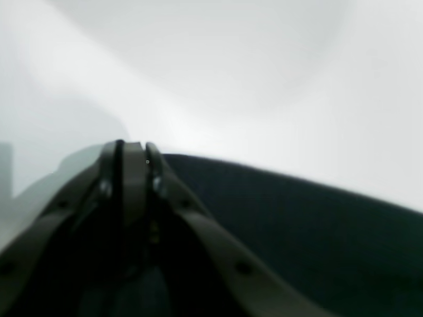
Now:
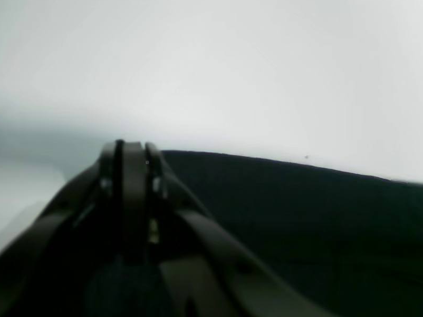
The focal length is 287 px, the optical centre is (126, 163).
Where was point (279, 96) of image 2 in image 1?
out of view
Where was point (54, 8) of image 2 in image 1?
[15, 122]
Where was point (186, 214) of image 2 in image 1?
on the gripper
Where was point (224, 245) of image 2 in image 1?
on the gripper
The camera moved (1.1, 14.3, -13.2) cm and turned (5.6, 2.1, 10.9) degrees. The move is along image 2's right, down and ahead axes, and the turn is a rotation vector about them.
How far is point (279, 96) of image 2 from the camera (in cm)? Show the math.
Same point in image 1: out of view, so can't triangulate
Estimated depth: about 26.4 cm
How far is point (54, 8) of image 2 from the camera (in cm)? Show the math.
Same point in image 1: (15, 122)
Lens distortion: small
Without the rotation = (15, 122) rotated by (-5.6, -2.1, -10.9) degrees = (0, 173)
Shift in y = 173 - 8 = 165 px
Pixels from centre = 173 - 163 = 10 px
Depth = (focal length * move down - pixels from centre * move ahead) / shift = (287 * 14.3 - 10 * (-13.2)) / 165 = (4104.1 - (-132)) / 165 = 4236.1 / 165 = 25.7 cm
